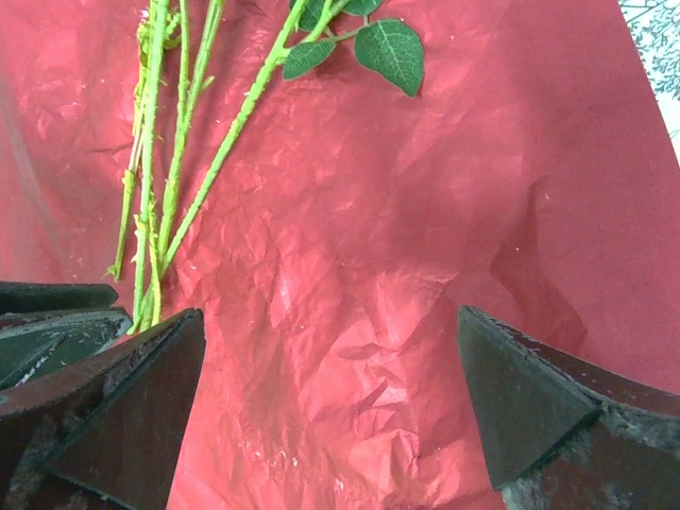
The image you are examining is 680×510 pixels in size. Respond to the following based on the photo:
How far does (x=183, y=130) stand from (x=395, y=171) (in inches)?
4.61

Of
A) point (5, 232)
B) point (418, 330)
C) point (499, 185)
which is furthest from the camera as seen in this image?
point (5, 232)

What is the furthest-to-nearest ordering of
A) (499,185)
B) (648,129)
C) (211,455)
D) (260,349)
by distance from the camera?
(211,455), (260,349), (499,185), (648,129)

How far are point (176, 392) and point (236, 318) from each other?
16.3cm

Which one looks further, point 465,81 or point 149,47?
point 149,47

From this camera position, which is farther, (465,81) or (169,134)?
(169,134)

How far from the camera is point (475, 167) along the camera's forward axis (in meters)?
0.208

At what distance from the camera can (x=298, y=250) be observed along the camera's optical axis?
254mm

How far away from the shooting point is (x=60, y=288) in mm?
267

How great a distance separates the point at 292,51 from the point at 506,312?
0.503 ft

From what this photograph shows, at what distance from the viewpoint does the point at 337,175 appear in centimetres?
24.0

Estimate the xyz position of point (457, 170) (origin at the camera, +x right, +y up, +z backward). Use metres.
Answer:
(0.054, 0.039, -0.212)

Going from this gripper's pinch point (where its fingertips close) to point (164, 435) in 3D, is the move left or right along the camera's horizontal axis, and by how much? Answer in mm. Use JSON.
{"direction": "left", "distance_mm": 40}

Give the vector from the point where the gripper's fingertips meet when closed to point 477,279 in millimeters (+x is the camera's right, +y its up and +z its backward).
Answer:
(66, 9, -62)

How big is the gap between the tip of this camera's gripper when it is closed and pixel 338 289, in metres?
0.096

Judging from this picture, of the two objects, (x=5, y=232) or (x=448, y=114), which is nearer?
(x=448, y=114)

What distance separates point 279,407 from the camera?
0.273 meters

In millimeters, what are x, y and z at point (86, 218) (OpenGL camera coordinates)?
(-186, 27, -333)

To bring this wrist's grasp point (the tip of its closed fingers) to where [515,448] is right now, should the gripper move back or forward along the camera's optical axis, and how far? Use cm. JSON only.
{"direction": "back", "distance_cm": 4.7}

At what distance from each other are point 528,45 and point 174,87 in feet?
0.648

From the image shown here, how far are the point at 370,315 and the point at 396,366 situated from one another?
0.095 ft

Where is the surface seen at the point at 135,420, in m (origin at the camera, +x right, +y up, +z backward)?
(-0.043, -0.035, -0.095)

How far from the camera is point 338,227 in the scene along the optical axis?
24.2 cm

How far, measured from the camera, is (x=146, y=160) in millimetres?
271

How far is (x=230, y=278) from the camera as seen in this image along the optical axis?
28.0 cm

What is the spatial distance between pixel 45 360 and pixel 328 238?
16.1 centimetres

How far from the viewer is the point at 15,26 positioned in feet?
1.038
